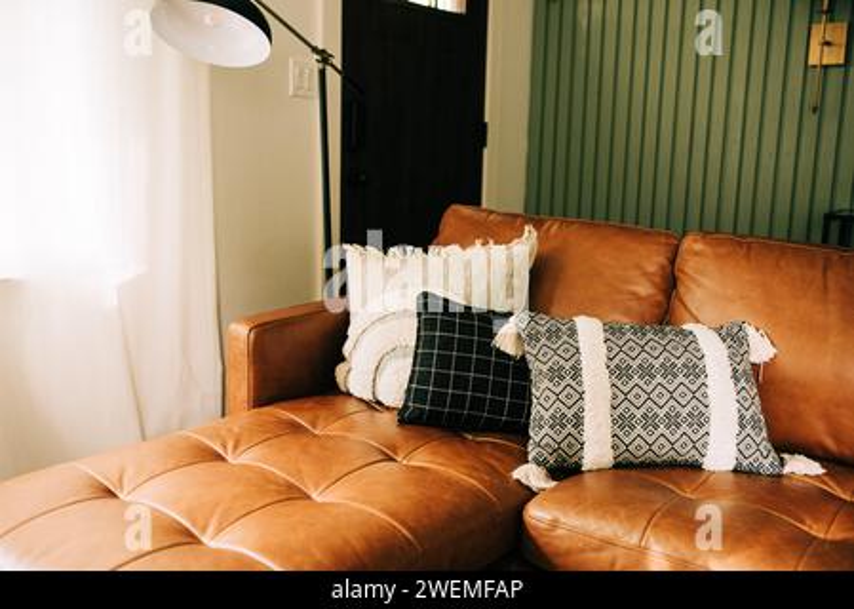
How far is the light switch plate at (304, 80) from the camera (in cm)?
263.7
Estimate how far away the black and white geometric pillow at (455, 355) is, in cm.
181.0
